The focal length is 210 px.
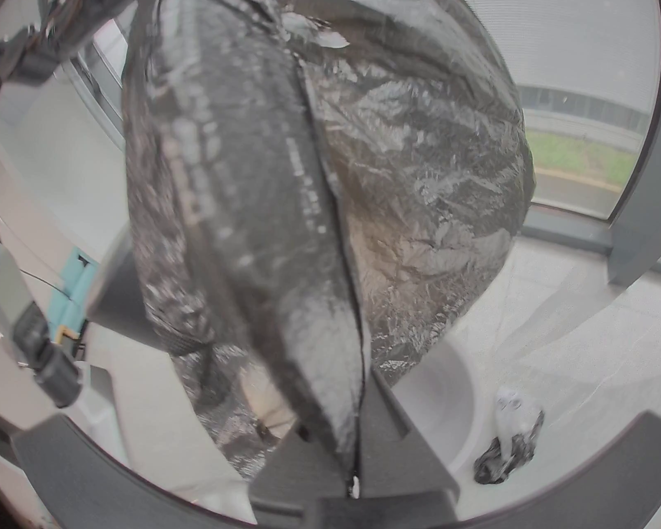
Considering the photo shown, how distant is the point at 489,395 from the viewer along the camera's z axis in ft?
1.047

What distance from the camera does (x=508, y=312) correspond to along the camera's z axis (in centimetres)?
39.2

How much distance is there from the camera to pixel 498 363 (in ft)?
1.125

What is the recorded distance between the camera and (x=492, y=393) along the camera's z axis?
31.8 cm

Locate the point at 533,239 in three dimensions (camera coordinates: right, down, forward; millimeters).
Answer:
(554, -57, 426)

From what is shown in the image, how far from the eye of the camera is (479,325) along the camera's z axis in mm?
413

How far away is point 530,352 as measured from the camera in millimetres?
316

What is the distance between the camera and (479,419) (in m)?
0.305

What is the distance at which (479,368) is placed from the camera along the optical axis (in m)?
0.358

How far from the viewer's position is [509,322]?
0.378 m

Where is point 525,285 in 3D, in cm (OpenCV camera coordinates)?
(47.5, 6.3, 39.5)
